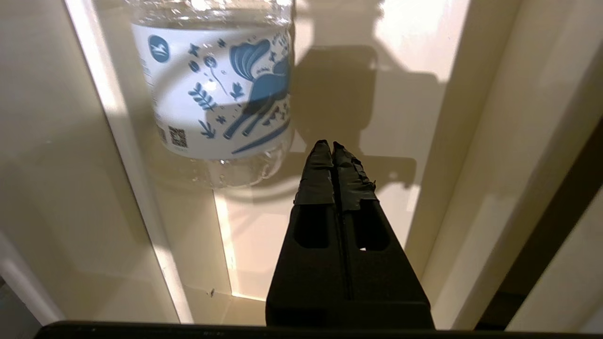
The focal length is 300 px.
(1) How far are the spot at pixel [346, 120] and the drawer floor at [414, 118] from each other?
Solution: My estimate is 6.2 centimetres.
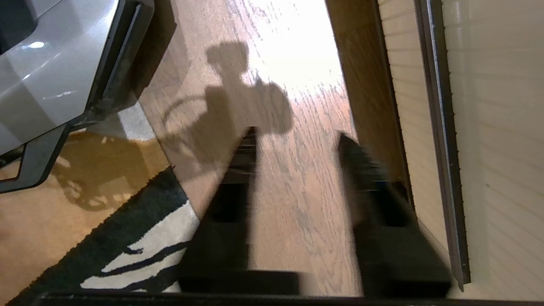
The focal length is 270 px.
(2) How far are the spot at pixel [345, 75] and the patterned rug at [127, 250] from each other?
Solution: My estimate is 62.2 centimetres.
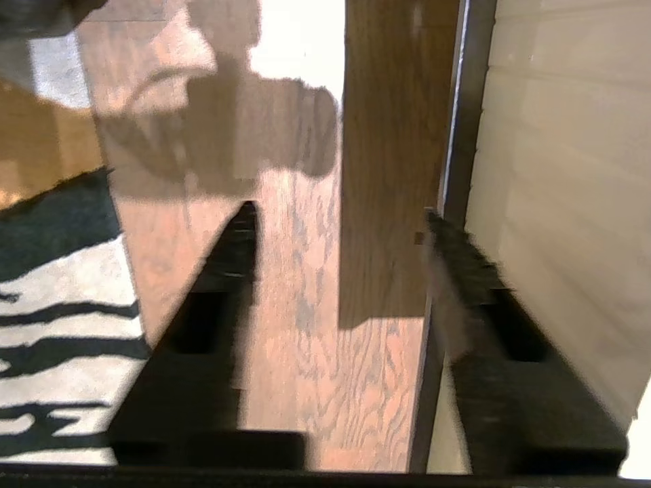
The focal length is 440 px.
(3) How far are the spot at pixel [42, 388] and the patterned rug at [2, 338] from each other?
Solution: My estimate is 9.6 centimetres.
